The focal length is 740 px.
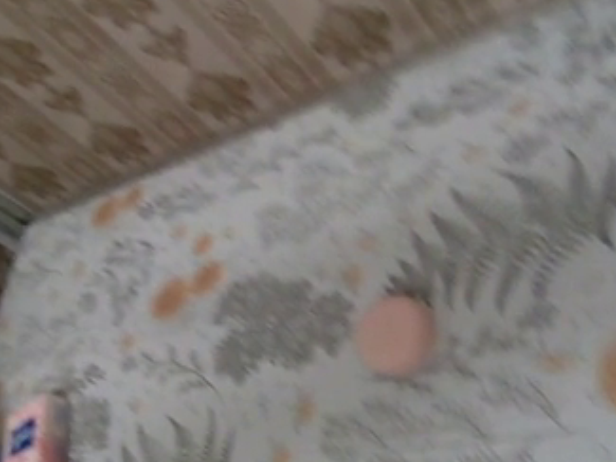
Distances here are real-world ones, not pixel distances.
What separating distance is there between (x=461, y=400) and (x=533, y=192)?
13.5 centimetres

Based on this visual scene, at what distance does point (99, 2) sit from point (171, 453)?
373 mm

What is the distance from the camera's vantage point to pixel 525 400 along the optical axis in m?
0.402

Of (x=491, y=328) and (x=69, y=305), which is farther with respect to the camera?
(x=69, y=305)

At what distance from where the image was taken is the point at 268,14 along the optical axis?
610 mm

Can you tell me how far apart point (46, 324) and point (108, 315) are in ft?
0.318

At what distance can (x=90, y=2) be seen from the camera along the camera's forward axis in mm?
614

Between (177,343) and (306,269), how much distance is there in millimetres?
125

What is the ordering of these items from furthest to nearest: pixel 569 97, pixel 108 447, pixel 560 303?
pixel 108 447 → pixel 569 97 → pixel 560 303

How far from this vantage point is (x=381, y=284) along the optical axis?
19.54 inches

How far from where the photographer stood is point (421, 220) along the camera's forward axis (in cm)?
50.5

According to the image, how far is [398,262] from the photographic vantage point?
1.633 feet

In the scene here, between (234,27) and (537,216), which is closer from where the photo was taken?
(537,216)

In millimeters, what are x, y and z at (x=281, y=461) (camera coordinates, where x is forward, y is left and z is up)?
(466, 17, -146)

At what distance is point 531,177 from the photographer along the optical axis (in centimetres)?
47.4

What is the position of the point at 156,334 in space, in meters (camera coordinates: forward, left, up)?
(0.601, 0.126, -0.086)

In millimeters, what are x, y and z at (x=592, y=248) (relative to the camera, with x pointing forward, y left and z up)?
(426, -153, -11)

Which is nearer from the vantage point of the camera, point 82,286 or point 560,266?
point 560,266

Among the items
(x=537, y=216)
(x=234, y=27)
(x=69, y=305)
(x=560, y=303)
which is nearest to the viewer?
(x=560, y=303)

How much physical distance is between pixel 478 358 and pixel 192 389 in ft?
0.720

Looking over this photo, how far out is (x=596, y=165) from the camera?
1.485 ft

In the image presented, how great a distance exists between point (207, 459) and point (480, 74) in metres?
0.329

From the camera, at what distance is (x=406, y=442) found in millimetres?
426
